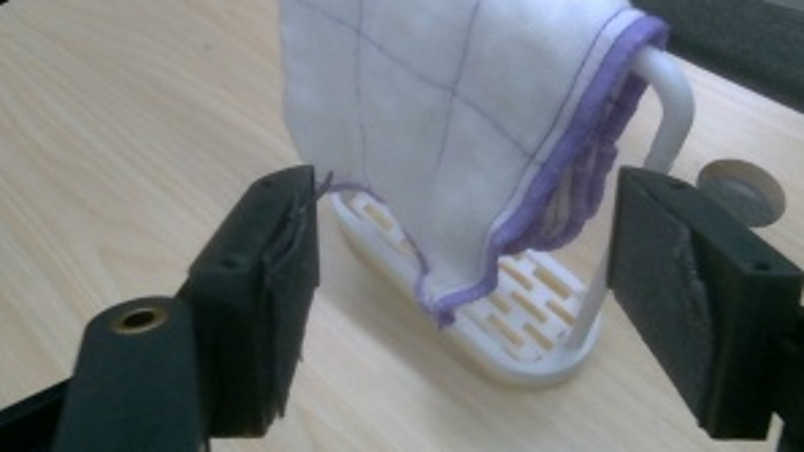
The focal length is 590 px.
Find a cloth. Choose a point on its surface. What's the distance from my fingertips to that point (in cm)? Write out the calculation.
Where the fingertips would meet: pixel (456, 202), depth ≈ 11.2 cm
Cloth: pixel (461, 90), depth ≈ 18.0 cm
Ahead = object depth - fingertip depth = 18.0 - 11.2 = 6.8 cm
Right of the fingertips ≈ 0.7 cm
Down from the fingertips ≈ -3.0 cm
Straight-line distance = sqrt(ahead^2 + right^2 + down^2) = sqrt(6.8^2 + 0.7^2 + (-3.0)^2) = 7.5 cm
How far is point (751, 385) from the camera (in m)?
0.072
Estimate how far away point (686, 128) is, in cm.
15.3
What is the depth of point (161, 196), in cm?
36.9
